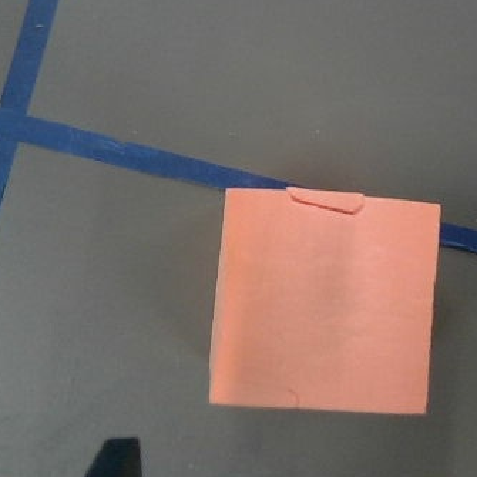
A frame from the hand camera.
(1) How far does the orange block lie from the point of view of this shot (millimeters)?
Solution: 185
(2) Estimate the sideways and vertical offset of the orange block from the gripper's line of sight. In millimeters, please.
Solution: left 3, up 27
